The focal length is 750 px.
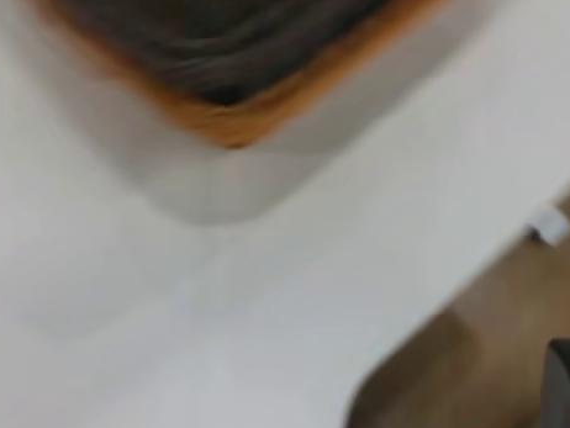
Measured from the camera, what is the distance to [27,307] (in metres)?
0.42

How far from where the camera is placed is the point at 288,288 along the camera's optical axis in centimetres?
41.7

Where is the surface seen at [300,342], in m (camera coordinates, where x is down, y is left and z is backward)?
(0.070, -0.008, -0.410)

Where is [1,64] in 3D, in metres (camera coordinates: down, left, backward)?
(-0.088, 0.166, -0.456)

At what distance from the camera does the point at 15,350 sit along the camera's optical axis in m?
0.42

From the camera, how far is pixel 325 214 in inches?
16.87

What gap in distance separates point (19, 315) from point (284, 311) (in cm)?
14.5

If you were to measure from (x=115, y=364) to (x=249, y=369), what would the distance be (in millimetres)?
73

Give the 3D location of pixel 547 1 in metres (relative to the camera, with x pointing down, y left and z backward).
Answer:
(-0.131, -0.161, -0.465)

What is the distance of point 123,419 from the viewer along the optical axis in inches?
15.87

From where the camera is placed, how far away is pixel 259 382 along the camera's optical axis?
1.332ft

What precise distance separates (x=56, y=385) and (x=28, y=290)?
0.178ft

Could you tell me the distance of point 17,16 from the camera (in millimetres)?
464

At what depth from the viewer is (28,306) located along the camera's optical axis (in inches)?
16.61

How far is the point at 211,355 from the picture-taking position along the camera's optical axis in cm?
41.1

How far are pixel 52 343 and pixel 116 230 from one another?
7.0 cm
